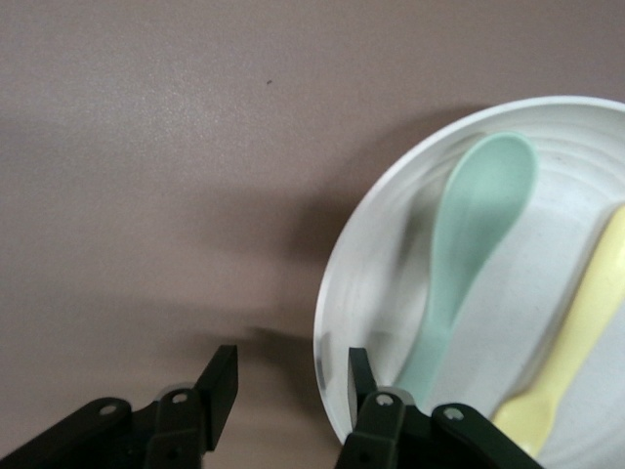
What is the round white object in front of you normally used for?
It is used for holding or serving food.
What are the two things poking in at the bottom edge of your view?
Your gripper's fingers
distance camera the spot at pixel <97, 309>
173 mm
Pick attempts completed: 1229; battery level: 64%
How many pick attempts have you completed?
1229 pick attempts
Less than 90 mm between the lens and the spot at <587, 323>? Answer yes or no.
No
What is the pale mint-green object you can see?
A spoon
